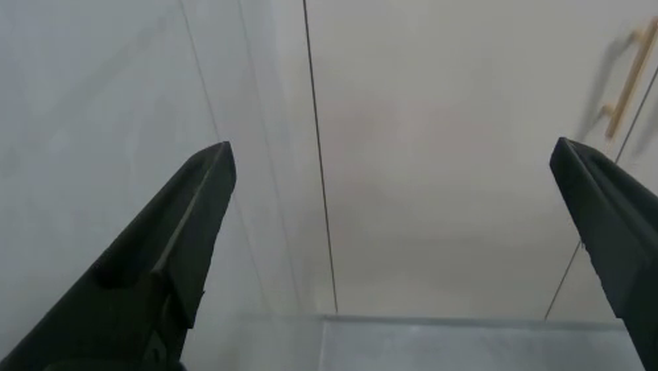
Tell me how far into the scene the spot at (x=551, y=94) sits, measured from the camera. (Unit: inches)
around 16.4 inches
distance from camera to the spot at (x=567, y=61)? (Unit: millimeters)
around 393 millimeters
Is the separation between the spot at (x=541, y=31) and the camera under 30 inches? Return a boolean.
true
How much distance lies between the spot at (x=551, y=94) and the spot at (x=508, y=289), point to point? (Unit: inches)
around 14.4 inches
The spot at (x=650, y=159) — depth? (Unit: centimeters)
around 45.4 centimeters
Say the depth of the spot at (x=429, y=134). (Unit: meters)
around 0.467 meters
